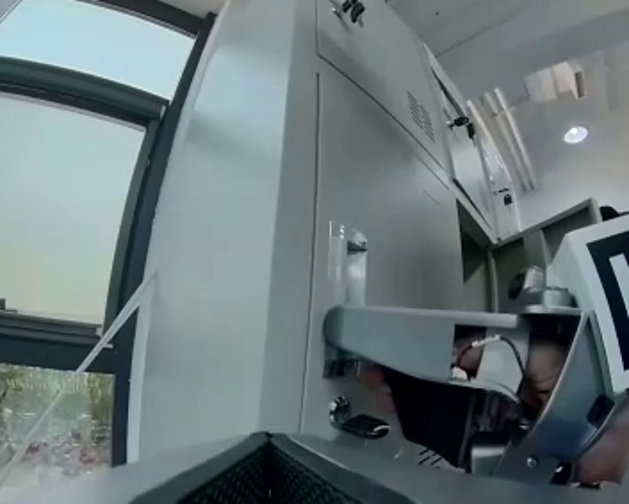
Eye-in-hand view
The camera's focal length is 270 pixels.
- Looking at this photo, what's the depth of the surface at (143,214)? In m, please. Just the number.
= 0.723
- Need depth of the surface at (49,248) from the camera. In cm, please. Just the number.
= 61.5
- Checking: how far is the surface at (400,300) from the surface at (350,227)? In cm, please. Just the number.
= 8.6
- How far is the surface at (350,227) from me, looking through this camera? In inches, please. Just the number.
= 8.2
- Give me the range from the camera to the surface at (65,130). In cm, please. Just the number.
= 69.6
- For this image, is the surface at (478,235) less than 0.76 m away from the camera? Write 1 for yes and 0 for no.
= 1
